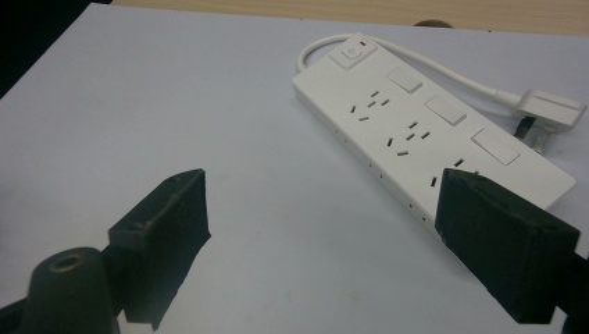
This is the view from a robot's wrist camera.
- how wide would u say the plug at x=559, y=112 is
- approx. 1.9 centimetres
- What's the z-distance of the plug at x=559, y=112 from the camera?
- approx. 20.3 centimetres
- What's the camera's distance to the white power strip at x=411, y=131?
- approx. 23.3 centimetres
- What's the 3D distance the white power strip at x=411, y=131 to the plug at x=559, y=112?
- approx. 9.4 centimetres
